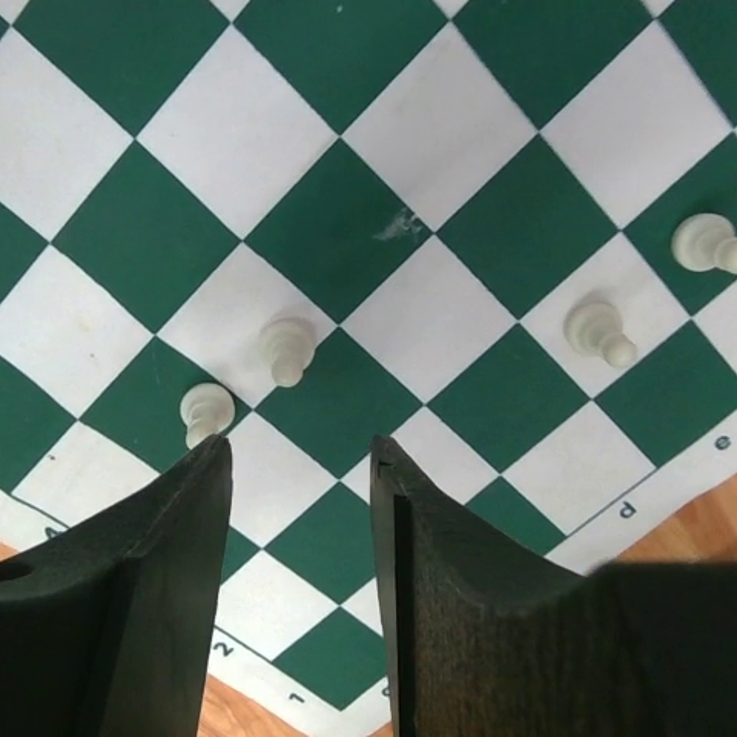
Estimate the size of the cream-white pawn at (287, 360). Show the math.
Actual size ≈ 1.9 cm
Opposite edges: (287, 318), (287, 386)
Apparent size = 386 - 318 = 68 px
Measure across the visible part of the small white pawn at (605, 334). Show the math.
Actual size ≈ 1.4 cm
Opposite edges: (577, 349), (622, 326)
Apparent size = sqrt((622 - 577)^2 + (349 - 326)^2) = 51 px
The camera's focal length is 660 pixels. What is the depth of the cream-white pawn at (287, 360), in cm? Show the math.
Distance = focal length * actual size / apparent size = 660 * 1.9 / 68 = 18.4 cm
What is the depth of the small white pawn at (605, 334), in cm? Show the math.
Distance = focal length * actual size / apparent size = 660 * 1.4 / 51 = 18.1 cm
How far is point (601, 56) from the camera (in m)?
0.163
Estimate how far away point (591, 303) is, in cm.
19.0
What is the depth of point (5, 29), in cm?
15.6
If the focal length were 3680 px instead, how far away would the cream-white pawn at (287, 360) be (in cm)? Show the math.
Distance = focal length * actual size / apparent size = 3680 * 1.9 / 68 = 102.8 cm
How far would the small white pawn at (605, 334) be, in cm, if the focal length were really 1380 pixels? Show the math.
Distance = focal length * actual size / apparent size = 1380 * 1.4 / 51 = 37.9 cm
